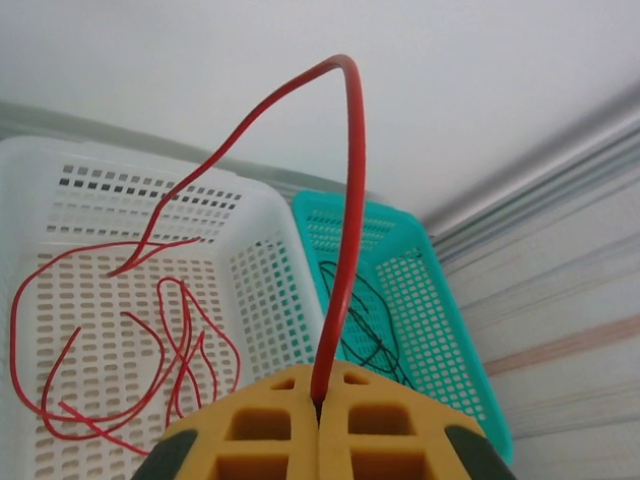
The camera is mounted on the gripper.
What depth does the camera see the spot at pixel x=164, y=36 at? Use a full sentence.
The spot at pixel x=164, y=36 appears at a camera distance of 32.5cm.
the spot at pixel x=157, y=249 or the spot at pixel x=530, y=351 nearer to camera
Use a full sentence.
Of the spot at pixel x=157, y=249 and the spot at pixel x=530, y=351, the one in front from the camera's view is the spot at pixel x=157, y=249.
Let me check the distance from the spot at pixel x=118, y=232 to the spot at pixel x=164, y=36. Use a full sentence.
The straight-line distance between the spot at pixel x=118, y=232 and the spot at pixel x=164, y=36 is 18.5cm.
Between the spot at pixel x=146, y=135 and the spot at pixel x=121, y=388, how far is it? Use a full sentence.
The distance of the spot at pixel x=121, y=388 from the spot at pixel x=146, y=135 is about 25.3cm.
How far is the spot at pixel x=146, y=135 from me, looking through this camera? Use a full sentence.
The spot at pixel x=146, y=135 appears at a camera distance of 41.7cm.
Give me the range from the camera to the spot at pixel x=121, y=388. Use a full sentence.
The camera depth at the spot at pixel x=121, y=388 is 33.3cm.
Nearer to camera: the spot at pixel x=118, y=232, or the spot at pixel x=505, y=49? Use a full sentence.
Looking at the spot at pixel x=118, y=232 and the spot at pixel x=505, y=49, what sits nearer the lens is the spot at pixel x=118, y=232.
I want to know how far the spot at pixel x=530, y=351 is from the spot at pixel x=505, y=49. Use a full sentence.
Between the spot at pixel x=530, y=351 and the spot at pixel x=505, y=49, the distance is 50.4cm.
